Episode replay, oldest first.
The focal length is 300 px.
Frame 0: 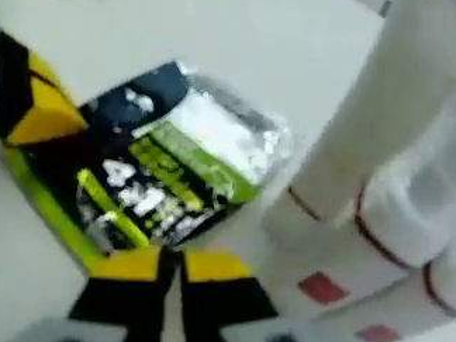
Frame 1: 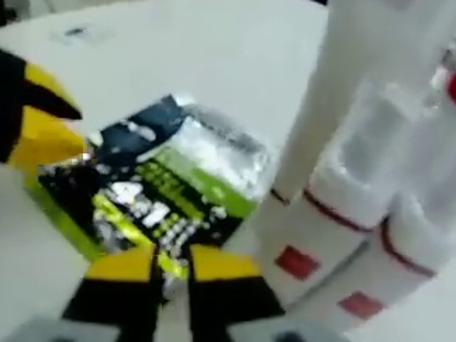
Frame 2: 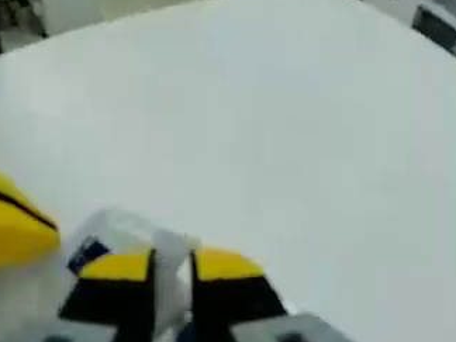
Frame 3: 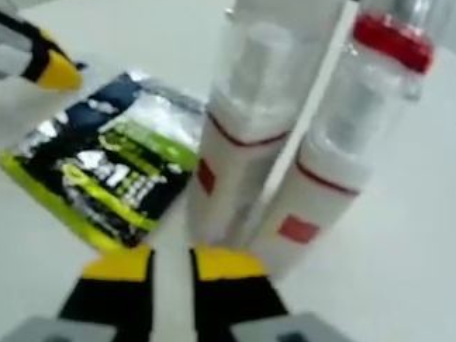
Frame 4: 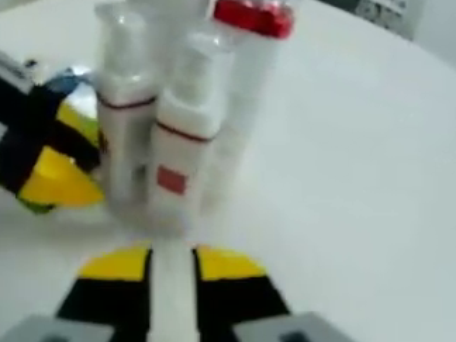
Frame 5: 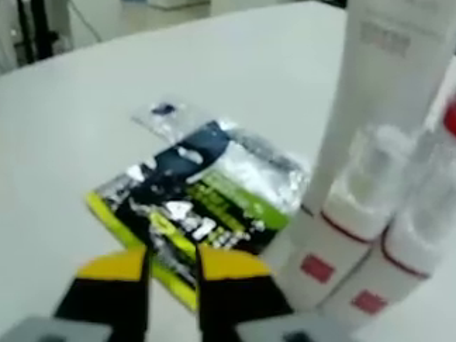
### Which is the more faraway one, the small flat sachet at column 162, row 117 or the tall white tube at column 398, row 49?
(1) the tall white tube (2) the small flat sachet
2

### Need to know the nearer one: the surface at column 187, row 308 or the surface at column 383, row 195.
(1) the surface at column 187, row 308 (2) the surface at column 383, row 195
2

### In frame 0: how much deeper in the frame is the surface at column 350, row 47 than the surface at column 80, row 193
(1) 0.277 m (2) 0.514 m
1

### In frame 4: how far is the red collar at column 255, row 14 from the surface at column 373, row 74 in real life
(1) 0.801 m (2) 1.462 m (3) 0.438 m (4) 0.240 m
3

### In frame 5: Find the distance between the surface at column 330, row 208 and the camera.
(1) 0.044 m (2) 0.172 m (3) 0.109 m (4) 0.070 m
3

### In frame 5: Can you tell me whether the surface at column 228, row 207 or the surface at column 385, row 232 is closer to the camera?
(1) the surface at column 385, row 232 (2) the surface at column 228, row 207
1

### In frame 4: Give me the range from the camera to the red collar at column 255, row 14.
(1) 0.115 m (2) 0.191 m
1

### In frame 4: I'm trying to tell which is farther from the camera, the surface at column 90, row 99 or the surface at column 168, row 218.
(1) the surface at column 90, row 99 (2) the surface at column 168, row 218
1

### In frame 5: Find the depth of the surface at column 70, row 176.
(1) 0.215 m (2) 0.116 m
1

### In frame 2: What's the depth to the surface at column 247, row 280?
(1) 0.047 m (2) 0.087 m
2

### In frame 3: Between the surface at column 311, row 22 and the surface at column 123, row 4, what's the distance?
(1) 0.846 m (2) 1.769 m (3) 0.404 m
3

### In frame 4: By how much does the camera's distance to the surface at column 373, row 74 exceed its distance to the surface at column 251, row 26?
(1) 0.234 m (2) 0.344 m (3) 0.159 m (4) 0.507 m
2

